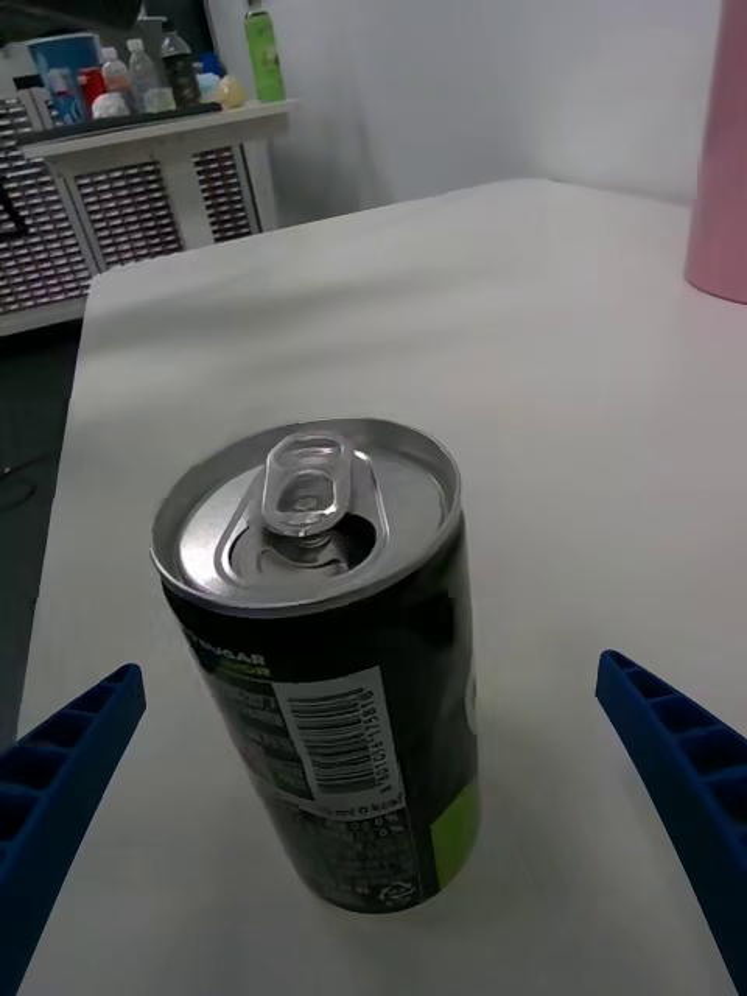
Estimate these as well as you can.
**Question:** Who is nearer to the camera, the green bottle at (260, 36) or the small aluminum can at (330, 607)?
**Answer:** the small aluminum can

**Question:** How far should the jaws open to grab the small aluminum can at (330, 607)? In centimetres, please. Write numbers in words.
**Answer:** five centimetres

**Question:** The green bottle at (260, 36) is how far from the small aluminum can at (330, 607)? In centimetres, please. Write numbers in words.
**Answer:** one hundred sixty-six centimetres

